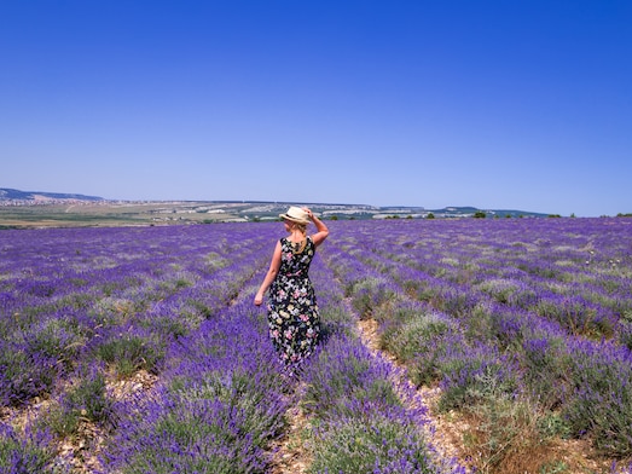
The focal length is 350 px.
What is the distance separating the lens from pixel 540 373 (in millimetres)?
3352

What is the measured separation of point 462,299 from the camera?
6.14 metres

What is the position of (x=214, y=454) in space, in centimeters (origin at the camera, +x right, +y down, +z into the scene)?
(-61, 129, 205)

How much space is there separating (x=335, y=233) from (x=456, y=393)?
25454 mm

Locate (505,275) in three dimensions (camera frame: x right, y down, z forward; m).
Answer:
(4.65, 0.94, 8.80)

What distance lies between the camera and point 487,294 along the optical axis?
6911mm

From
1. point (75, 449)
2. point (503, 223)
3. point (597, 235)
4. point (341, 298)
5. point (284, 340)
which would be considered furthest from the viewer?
point (503, 223)

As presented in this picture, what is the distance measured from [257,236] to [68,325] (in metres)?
21.6

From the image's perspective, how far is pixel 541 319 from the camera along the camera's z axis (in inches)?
189

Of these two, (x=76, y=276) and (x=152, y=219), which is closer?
(x=76, y=276)

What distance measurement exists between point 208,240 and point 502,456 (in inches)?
849

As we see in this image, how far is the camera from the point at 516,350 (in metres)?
4.11

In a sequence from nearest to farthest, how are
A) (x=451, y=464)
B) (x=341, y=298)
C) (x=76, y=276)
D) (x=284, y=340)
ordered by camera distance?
(x=451, y=464) → (x=284, y=340) → (x=341, y=298) → (x=76, y=276)

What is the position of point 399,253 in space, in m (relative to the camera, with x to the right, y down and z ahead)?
(3.29, 0.66, 14.03)

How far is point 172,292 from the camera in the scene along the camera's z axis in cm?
774

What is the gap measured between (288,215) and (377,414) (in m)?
2.12

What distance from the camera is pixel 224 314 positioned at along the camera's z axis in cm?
547

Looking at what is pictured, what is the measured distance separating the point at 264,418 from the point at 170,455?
76 cm

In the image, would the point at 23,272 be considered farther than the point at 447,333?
Yes

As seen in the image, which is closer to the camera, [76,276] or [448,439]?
[448,439]

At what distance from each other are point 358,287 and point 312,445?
18.0 feet

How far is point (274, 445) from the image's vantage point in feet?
8.16

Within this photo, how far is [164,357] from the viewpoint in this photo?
405cm
